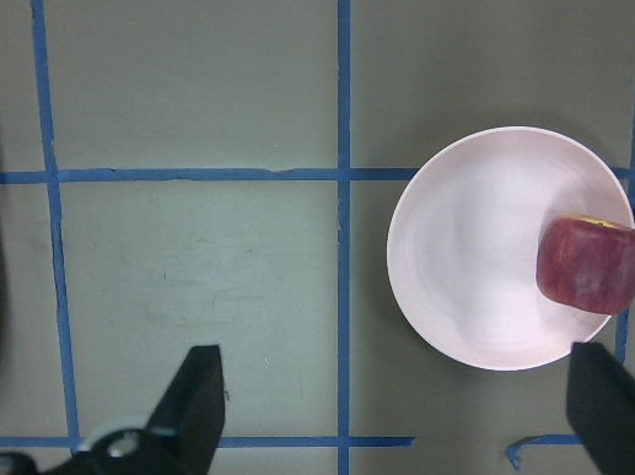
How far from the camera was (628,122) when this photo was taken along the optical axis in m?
0.444

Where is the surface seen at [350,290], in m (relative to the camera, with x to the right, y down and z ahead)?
(0.028, 0.044, 0.484)

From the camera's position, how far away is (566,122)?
44.7 centimetres

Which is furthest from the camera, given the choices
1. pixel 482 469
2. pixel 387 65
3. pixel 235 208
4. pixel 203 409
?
pixel 482 469

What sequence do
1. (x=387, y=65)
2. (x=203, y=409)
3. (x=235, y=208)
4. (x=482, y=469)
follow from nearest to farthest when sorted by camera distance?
1. (x=203, y=409)
2. (x=387, y=65)
3. (x=235, y=208)
4. (x=482, y=469)

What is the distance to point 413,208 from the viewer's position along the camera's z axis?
450mm

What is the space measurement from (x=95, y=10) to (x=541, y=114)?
0.360m

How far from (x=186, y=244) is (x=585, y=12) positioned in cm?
36.9

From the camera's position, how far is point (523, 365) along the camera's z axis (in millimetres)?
460

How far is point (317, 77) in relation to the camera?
0.452 meters

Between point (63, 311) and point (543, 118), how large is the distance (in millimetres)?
428

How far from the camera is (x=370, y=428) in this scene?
1.663 ft

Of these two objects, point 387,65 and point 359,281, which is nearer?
point 387,65

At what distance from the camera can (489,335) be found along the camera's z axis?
0.476m

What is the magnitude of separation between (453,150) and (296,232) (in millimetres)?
143

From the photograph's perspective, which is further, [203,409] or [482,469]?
[482,469]

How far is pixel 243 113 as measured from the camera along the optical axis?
460mm

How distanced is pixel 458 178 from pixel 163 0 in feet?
0.883

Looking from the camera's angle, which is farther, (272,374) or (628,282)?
(272,374)

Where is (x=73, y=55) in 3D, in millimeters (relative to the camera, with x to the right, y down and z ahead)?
(-192, -143, 459)

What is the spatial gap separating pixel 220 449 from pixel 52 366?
0.162 metres

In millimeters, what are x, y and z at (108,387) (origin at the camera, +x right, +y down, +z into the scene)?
(-180, 129, 512)

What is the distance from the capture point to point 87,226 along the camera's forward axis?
48.5cm
